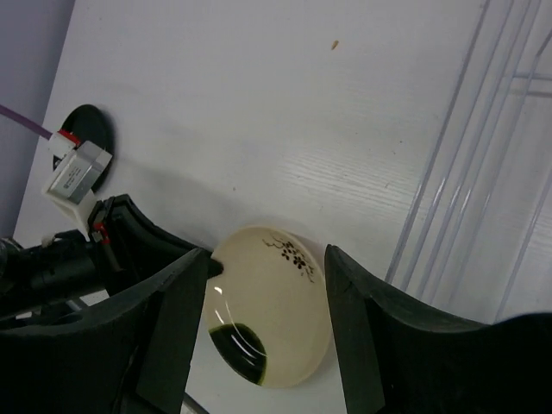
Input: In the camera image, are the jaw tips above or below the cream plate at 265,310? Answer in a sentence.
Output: The jaw tips appear above the cream plate at 265,310 in the camera image.
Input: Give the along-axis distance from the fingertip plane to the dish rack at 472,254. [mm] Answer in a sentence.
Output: The approach depth from the fingertips to the dish rack at 472,254 is about 55mm.
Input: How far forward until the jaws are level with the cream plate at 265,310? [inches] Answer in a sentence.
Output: The gripper's remaining advance to be level with the cream plate at 265,310 is 2.3in.
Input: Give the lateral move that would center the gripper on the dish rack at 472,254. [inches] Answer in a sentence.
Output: The sideways correction needed to align the end effector with the dish rack at 472,254 is 6.0in to the right.
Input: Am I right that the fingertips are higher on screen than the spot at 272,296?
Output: Yes.
